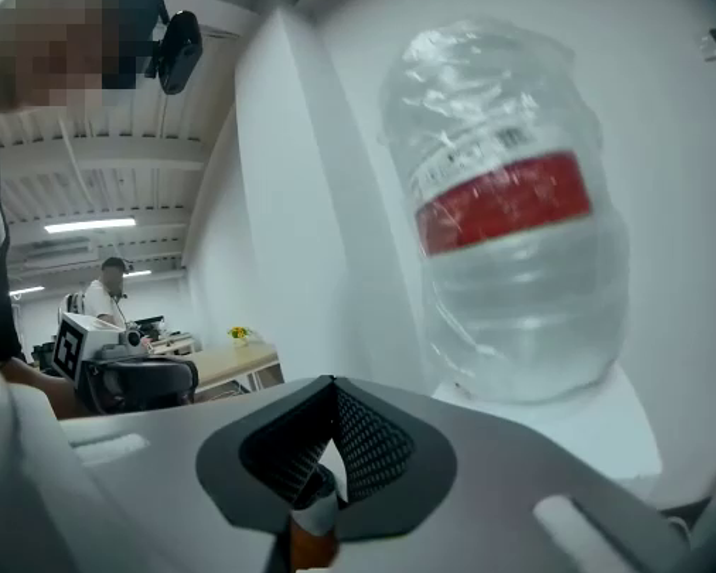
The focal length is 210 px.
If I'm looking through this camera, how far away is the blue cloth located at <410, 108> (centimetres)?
Can't see any blue cloth.

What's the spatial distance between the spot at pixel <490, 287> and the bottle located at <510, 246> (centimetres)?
4.2 centimetres.

